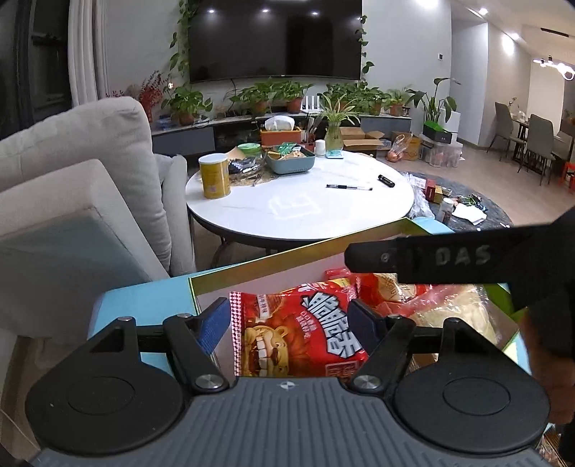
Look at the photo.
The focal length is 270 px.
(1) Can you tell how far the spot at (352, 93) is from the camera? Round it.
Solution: It's 220 cm away.
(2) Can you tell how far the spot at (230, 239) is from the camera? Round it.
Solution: It's 63 cm away.
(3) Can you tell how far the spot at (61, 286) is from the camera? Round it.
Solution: It's 29 cm away.
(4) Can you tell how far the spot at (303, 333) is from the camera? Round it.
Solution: It's 19 cm away.
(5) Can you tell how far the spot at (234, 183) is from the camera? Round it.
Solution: It's 84 cm away.
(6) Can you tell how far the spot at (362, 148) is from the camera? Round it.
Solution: It's 203 cm away.
